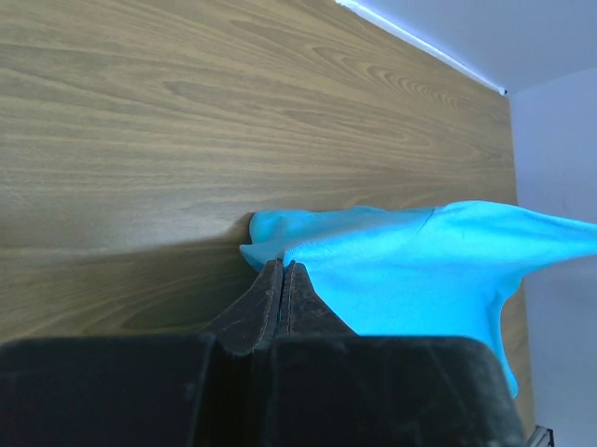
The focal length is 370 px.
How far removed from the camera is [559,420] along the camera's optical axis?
77.1 centimetres

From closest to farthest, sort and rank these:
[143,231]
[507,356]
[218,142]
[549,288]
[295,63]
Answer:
[143,231], [218,142], [295,63], [507,356], [549,288]

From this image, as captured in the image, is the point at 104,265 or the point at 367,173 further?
the point at 367,173

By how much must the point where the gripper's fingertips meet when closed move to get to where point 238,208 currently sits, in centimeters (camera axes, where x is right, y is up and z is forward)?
(-4.7, 3.3, 15.6)

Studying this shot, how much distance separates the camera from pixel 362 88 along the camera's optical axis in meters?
0.429

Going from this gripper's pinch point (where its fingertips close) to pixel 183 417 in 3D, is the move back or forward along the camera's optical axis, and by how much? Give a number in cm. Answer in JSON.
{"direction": "back", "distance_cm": 11.6}

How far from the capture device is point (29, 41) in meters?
0.215

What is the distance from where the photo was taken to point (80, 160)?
9.02 inches

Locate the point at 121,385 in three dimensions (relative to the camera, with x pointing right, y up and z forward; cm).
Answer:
(-1.5, -1.4, 3.1)

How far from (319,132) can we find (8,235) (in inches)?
10.69

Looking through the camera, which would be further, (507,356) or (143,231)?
(507,356)

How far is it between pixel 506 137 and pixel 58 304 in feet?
2.688

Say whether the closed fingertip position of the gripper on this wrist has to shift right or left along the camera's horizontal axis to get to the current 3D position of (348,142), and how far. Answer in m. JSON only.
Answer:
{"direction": "right", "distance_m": 0.058}

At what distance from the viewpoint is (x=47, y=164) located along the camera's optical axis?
0.712ft

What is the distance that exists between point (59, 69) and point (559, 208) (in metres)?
0.862

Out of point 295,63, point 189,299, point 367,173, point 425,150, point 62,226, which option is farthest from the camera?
point 425,150

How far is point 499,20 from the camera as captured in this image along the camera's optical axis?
0.515m

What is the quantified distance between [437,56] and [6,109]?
0.559 meters

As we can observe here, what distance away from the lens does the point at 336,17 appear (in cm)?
40.5

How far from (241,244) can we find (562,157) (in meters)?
0.746

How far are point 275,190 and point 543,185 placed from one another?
0.691 m

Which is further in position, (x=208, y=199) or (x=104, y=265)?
(x=208, y=199)

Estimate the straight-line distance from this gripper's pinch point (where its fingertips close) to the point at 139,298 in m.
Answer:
0.147

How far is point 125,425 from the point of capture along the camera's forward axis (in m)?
0.029

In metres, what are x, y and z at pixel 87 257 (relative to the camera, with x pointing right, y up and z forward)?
(-0.135, -0.018, 0.228)

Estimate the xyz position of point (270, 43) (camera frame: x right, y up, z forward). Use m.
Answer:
(-0.029, 0.173, 0.339)

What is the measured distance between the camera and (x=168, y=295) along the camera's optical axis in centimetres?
26.1
